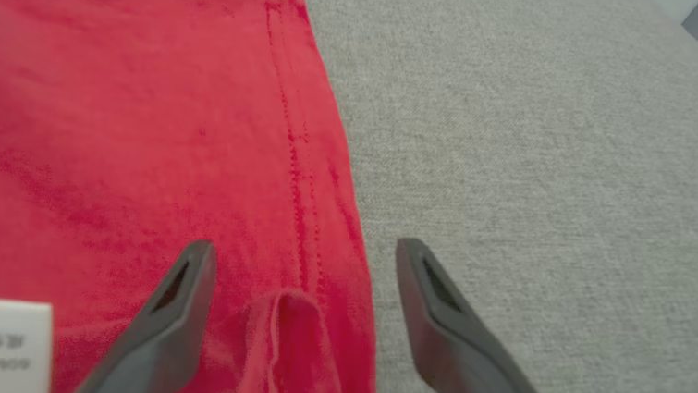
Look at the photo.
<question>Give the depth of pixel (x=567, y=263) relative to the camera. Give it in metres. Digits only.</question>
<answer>0.146</answer>
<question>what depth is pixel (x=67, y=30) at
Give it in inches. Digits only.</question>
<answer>5.7</answer>
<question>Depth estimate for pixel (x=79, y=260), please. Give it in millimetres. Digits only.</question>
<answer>102</answer>
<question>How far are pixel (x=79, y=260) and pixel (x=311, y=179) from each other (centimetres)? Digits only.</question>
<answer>6.4</answer>
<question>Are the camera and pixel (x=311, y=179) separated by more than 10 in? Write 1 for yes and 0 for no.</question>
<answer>0</answer>
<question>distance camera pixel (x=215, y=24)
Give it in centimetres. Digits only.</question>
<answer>16.6</answer>
